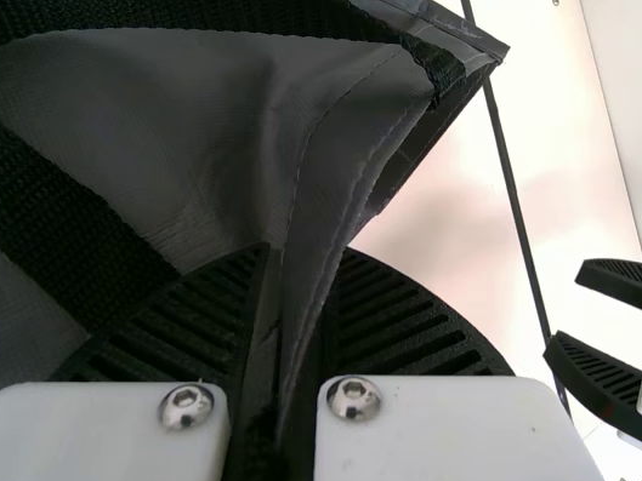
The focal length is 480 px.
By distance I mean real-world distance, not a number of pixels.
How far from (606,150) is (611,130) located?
0.05 meters

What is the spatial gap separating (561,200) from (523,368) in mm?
234

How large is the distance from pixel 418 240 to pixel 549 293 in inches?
8.92

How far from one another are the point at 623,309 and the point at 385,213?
45.6 cm

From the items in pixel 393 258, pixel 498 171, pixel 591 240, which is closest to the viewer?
pixel 393 258

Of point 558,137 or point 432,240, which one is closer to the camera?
point 432,240

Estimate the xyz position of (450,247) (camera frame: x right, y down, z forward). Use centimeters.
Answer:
(13.5, 0.7, 48.9)

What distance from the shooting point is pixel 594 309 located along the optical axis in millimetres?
631

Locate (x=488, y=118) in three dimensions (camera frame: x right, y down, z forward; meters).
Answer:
(0.199, -0.146, 0.551)

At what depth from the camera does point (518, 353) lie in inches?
20.87

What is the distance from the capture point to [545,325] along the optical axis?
56.5cm

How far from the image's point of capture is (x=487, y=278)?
0.52 meters

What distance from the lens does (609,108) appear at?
72.3 centimetres

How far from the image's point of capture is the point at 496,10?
58.9 centimetres

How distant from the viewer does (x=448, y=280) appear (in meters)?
0.48

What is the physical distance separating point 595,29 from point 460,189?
0.45 metres

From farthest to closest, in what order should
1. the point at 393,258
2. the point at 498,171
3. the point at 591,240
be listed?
the point at 591,240
the point at 498,171
the point at 393,258

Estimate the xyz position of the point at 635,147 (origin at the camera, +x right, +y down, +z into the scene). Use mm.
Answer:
(484, -143, 705)

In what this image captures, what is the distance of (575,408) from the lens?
0.58m

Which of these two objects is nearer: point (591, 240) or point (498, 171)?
point (498, 171)

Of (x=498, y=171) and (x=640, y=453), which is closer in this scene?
(x=498, y=171)

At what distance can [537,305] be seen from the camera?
56.1 cm

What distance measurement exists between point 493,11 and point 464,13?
6.3 centimetres
